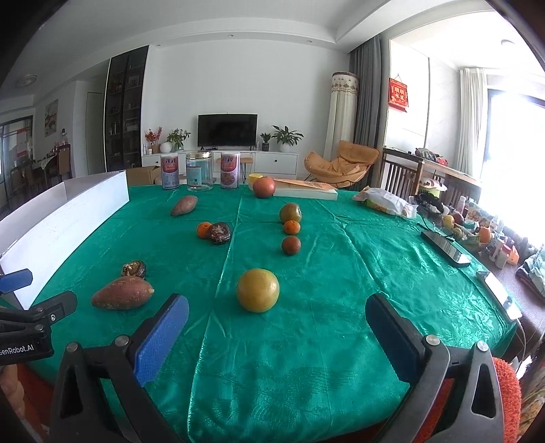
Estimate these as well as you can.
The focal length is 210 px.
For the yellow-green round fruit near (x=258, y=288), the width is 4.8cm.
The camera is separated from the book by 64.3cm.
